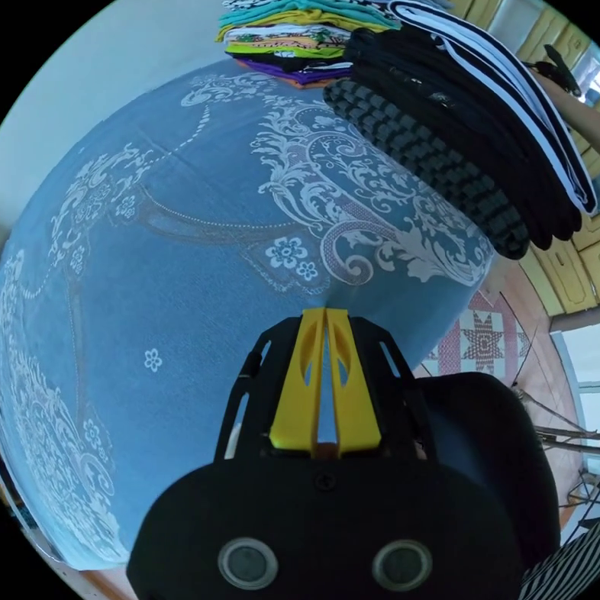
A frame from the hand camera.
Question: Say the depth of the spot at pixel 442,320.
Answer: In this image, the depth of the spot at pixel 442,320 is roughly 15.5 centimetres.

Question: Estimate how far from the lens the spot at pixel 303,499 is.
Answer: The z-distance from the camera to the spot at pixel 303,499 is 3.9 centimetres.

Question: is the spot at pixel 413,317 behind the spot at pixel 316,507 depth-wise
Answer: yes

